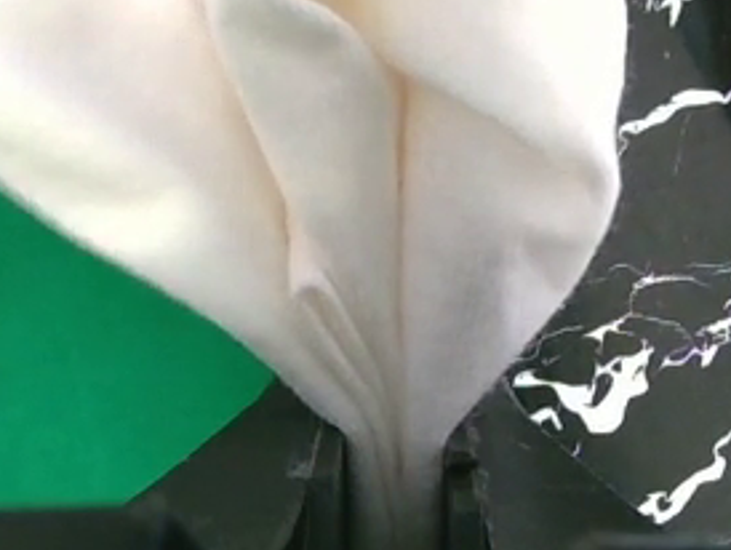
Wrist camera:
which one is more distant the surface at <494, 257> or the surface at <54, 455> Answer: surface at <54, 455>
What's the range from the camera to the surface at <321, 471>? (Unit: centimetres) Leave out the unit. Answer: 9.5
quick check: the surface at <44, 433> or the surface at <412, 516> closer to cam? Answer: surface at <412, 516>
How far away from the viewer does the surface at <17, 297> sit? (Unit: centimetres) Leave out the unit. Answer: 30.2
